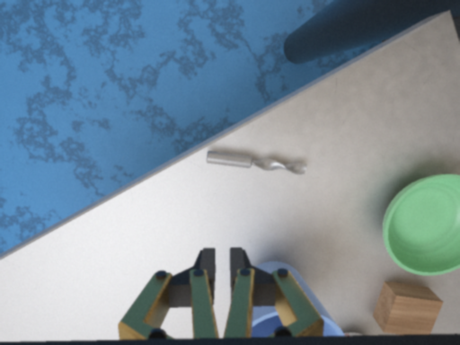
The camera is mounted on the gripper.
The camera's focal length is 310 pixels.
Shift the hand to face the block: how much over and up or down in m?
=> 0.169 m right and 0.115 m down
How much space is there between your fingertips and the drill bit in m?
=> around 0.119 m
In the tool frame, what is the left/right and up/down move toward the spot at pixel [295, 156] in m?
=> 0.062 m right and 0.025 m up
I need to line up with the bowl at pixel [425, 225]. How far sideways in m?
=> 0.185 m right
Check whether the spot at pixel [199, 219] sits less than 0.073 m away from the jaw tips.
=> no
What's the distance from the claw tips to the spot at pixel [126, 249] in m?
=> around 0.168 m
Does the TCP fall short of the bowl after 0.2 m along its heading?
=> no
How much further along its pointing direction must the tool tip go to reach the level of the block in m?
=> around 0.107 m
